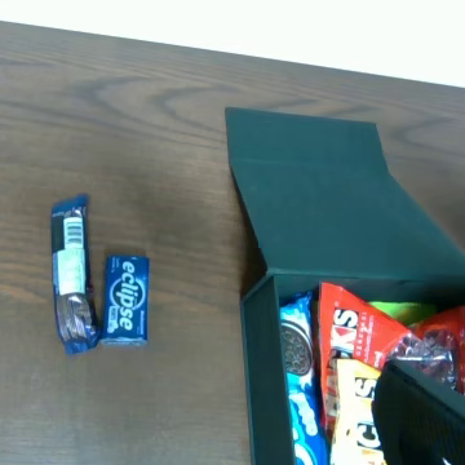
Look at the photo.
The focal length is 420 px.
the box seen at (x=344, y=231) L/R - Right.
